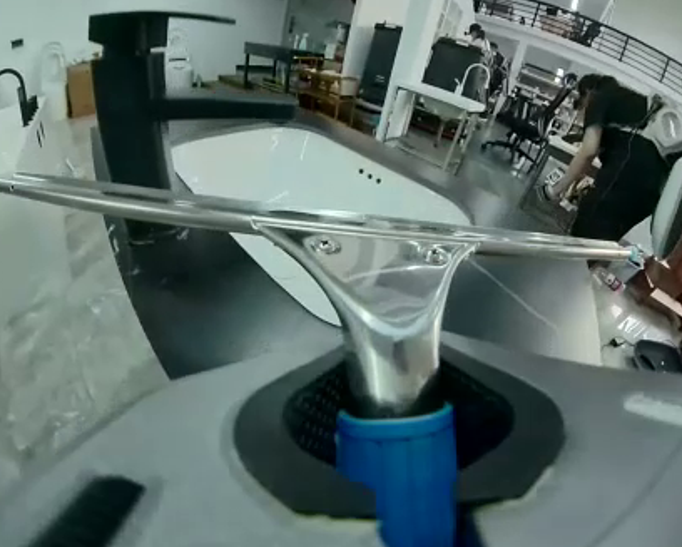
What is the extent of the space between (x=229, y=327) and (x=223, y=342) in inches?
0.48

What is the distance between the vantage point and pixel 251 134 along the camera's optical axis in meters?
0.430

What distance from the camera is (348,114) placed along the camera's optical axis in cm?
239.3

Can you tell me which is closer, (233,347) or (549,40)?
(233,347)

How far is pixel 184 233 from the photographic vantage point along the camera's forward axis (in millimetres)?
224

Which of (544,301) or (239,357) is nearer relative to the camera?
(239,357)

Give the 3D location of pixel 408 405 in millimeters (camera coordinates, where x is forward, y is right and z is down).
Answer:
(74, 19, 41)

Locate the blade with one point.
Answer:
(345, 226)

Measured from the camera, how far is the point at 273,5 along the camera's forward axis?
3.022 m

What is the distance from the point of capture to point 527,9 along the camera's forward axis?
3161 millimetres

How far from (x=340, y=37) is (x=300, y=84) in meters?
1.232

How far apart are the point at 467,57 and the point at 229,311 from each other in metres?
2.802

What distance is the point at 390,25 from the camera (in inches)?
71.05

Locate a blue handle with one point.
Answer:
(402, 490)

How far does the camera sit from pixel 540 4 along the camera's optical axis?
9.242 feet

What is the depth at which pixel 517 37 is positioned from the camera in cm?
381.9

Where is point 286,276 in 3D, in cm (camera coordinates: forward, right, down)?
(21.7, -4.6, 0.3)

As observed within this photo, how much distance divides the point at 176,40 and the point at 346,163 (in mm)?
4628

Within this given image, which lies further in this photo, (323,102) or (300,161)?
(323,102)
